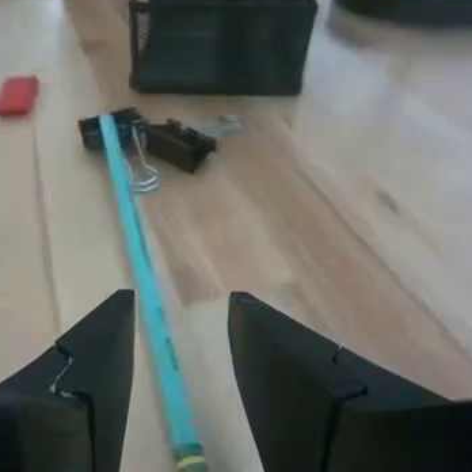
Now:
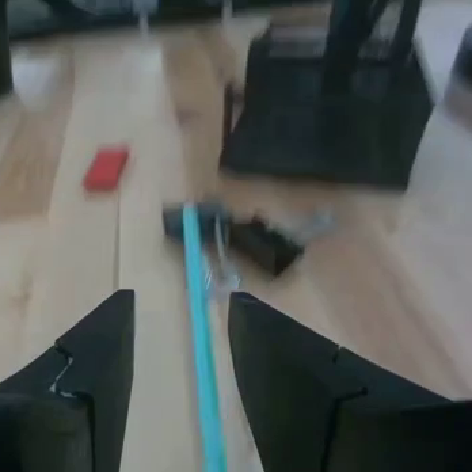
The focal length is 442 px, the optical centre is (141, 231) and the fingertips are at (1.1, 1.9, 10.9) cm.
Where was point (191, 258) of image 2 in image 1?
[113, 159]
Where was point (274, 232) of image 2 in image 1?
[188, 131]
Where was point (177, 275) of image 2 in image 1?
[100, 178]
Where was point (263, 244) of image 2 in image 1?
[180, 143]
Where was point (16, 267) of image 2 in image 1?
out of view
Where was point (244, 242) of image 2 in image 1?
[161, 145]
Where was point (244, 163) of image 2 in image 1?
[153, 80]
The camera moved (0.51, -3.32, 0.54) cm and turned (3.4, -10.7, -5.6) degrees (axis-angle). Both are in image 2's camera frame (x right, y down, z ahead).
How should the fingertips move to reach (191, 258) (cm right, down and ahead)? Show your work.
In image 1: (113, 159)
Lens distortion: small
With the camera's turn undone = (113, 159) rotated by (-3.4, 10.7, 5.6) degrees = (202, 187)
Disparity in y = 187 − 258 = -71 px
Pixels from centre = 187 − 231 = -44 px
Depth = (focal length × move down − pixels from centre × move ahead) / disparity = (442 × (-3.32) − (-44) × 0.54) / (-71) = (-1467.44 − (-23.76)) / (-71) = -1443.68 / (-71) = 20.3 cm
Right of the camera = (x − centre x) × depth / focal length = (191 − 141) × 20.3 / 442 = 2.3 cm
Down from the camera = (y − centre y) × depth / focal length = (258 − 231) × 20.3 / 442 = 1.2 cm
From the fingertips = (right, down, depth) − fingertips = (2.3, 1.2, 20.3) − (1.1, 1.9, 10.9) = (1.2, -0.7, 9.4) cm
Is that point where the fingertips would close? no
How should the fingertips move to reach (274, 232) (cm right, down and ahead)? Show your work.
In image 1: (188, 131)
Lens distortion: small
With the camera's turn undone = (188, 131) rotated by (-3.4, 10.7, 5.6) degrees = (282, 164)
Disparity in y = 164 − 232 = -68 px
Pixels from centre = 164 − 231 = -67 px
Depth = (focal length × move down − pixels from centre × move ahead) / disparity = (442 × (-3.32) − (-67) × 0.54) / (-68) = (-1467.44 − (-36.18)) / (-68) = -1431.26 / (-68) = 21.0 cm
Right of the camera = (x − centre x) × depth / focal length = (274 − 141) × 21.0 / 442 = 6.3 cm
Down from the camera = (y − centre y) × depth / focal length = (232 − 231) × 21.0 / 442 = 0.0 cm
From the fingertips = (right, down, depth) − fingertips = (6.3, 0.0, 21.0) − (1.1, 1.9, 10.9) = (5.2, -1.9, 10.1) cm
Is that point where the fingertips would close? no
